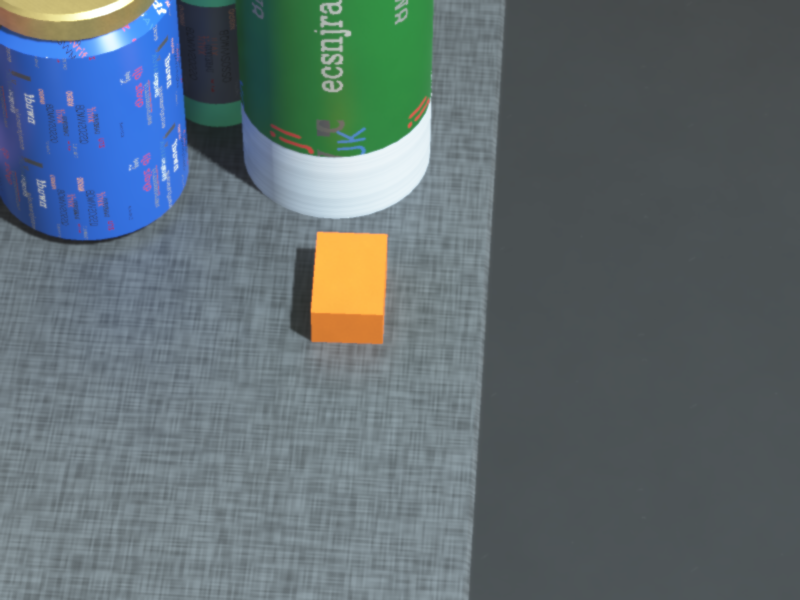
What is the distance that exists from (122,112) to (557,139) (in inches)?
42.64

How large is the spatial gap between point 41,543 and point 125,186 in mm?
176

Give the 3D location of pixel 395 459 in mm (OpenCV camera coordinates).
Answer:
(-2, 68, 1100)

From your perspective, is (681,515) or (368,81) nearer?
(368,81)

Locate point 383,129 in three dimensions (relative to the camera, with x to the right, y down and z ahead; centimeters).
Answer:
(-0.7, -7.6, 115.8)

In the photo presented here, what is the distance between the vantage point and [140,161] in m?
1.150

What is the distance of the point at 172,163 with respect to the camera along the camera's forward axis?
3.848 feet

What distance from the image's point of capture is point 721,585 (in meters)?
1.874

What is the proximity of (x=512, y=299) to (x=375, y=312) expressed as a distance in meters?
0.931

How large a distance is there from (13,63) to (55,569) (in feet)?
0.708

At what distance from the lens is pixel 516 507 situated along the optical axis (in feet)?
6.297

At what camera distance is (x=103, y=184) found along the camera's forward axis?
1.150m

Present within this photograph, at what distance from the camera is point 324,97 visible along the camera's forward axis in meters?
1.135

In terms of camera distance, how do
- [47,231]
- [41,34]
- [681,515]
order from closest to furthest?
1. [41,34]
2. [47,231]
3. [681,515]

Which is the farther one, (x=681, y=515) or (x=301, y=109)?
(x=681, y=515)

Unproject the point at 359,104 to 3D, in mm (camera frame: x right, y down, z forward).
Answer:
(-18, -86, 1140)

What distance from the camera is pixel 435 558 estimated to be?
1.067 m

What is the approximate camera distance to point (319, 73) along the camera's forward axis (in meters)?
1.125

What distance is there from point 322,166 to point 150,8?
115 mm

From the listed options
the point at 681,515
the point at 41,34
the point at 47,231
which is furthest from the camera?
the point at 681,515

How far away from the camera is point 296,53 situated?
3.672 feet

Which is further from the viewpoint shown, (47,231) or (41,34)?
(47,231)

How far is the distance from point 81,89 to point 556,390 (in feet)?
3.081
